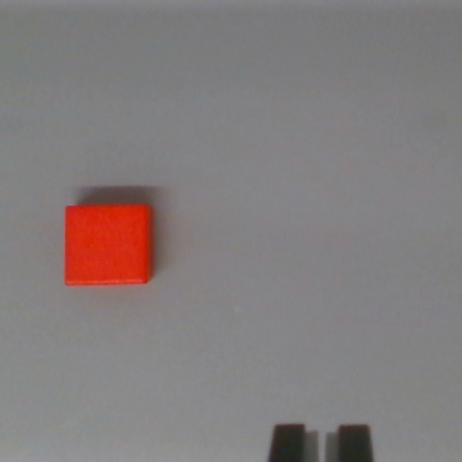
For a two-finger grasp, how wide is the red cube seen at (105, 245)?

roughly 46 mm

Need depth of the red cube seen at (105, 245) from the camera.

roughly 487 mm

